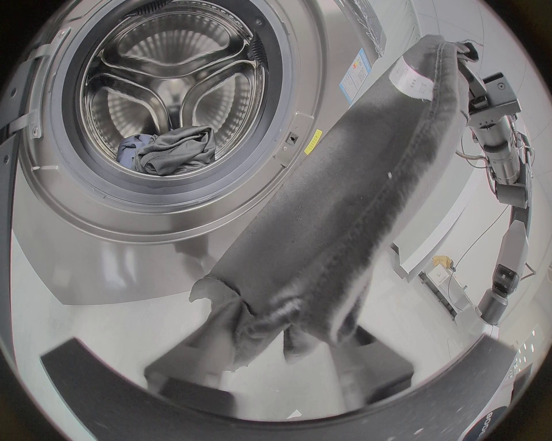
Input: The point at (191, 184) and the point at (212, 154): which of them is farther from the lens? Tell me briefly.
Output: Looks like the point at (212, 154).
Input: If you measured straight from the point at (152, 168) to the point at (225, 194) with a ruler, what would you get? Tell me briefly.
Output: 5.5 inches or so.
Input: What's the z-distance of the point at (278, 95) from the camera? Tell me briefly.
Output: Looks like 7.1 inches.
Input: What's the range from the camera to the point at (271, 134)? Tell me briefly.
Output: About 8.6 inches.
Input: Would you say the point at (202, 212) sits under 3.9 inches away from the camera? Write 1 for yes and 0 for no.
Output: 0
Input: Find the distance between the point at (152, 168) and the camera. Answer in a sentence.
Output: The point at (152, 168) sits about 8.0 inches away.
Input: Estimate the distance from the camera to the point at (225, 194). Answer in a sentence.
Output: It's about 9.8 inches away.
